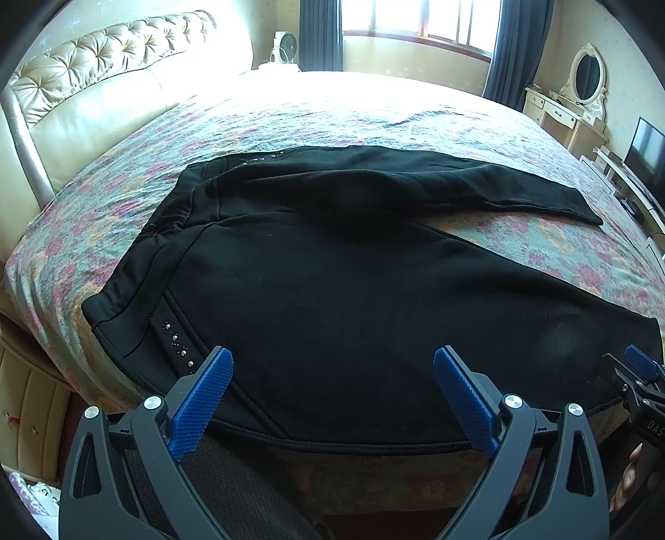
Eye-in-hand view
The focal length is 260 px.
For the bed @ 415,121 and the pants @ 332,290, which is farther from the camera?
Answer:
My answer is the bed.
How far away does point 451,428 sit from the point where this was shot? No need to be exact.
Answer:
Its depth is about 5 inches.
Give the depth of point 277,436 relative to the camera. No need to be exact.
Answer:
Estimated at 5 inches.
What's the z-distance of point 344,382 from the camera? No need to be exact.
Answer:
Around 6 inches.
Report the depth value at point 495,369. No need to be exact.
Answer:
It's 7 inches away.
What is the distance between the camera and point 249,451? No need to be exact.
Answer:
That's 5 inches.
